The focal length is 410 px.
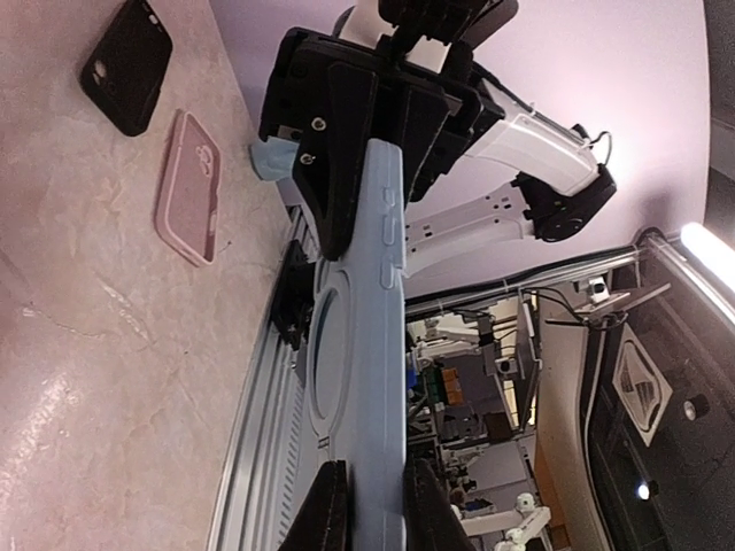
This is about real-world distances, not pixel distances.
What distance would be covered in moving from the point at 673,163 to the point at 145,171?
0.925m

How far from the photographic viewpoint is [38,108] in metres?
0.171

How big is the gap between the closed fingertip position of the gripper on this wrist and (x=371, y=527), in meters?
0.020

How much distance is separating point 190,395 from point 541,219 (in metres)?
0.412

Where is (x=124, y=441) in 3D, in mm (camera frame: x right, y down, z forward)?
(-146, 99, 198)

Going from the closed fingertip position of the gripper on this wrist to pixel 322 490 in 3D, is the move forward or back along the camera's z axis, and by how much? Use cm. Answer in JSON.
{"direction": "back", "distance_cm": 1.9}

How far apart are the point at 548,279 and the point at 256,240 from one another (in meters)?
0.623

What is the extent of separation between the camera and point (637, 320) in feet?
10.932

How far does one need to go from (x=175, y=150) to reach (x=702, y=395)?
3.623 metres

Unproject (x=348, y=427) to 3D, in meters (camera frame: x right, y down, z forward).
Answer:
(-0.005, 0.037, 0.094)

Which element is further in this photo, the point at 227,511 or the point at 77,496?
the point at 227,511

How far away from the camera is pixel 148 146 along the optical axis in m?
0.293

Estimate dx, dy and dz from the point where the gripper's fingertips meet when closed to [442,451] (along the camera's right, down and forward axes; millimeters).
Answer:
(679, 1563, 3367)

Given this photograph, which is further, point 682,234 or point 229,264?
point 682,234

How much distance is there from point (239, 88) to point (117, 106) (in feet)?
1.238

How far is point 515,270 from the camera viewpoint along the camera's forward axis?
0.837m

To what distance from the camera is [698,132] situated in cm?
62.1

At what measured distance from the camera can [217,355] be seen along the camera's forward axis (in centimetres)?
34.0

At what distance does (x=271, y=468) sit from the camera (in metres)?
0.366

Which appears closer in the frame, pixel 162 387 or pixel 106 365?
pixel 106 365

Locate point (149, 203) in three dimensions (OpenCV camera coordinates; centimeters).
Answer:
(-17.2, -5.7, 28.4)

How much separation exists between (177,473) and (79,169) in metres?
0.213

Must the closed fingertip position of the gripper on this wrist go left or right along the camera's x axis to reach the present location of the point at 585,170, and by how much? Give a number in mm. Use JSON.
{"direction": "right", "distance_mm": 225}

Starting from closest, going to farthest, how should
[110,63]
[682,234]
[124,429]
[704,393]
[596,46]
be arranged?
1. [124,429]
2. [110,63]
3. [596,46]
4. [682,234]
5. [704,393]

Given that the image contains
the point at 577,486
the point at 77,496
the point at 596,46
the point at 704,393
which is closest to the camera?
the point at 77,496

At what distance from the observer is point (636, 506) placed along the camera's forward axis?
3283 mm

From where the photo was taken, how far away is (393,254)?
0.113 meters
